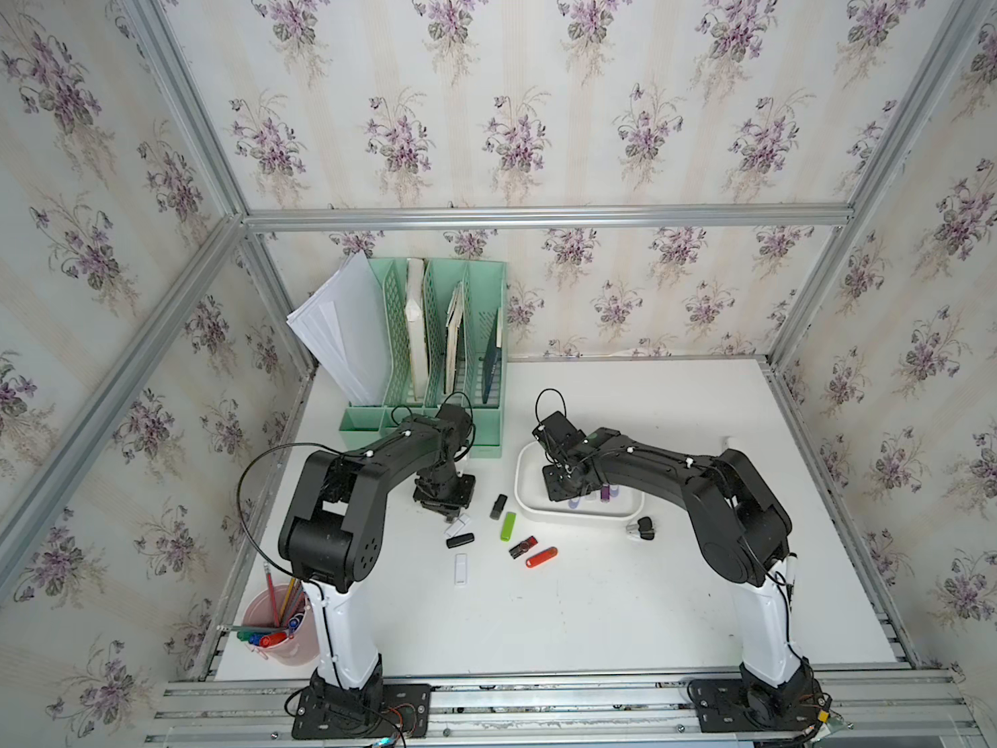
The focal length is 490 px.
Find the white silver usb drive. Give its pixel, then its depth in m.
(431, 551), 0.913 m
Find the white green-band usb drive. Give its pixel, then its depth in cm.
(504, 588), 87.1 cm
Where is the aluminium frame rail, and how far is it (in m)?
(787, 214), 0.966 m
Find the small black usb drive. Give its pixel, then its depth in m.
(498, 506), 0.970 m
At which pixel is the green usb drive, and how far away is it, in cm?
(508, 527), 93.5 cm
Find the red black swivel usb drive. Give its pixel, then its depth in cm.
(514, 552), 90.7 cm
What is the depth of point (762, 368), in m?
1.24
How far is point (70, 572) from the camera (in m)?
0.62
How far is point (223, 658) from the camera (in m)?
0.80
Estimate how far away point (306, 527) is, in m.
0.53
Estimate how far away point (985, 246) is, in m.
0.73
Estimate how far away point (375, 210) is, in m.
0.97
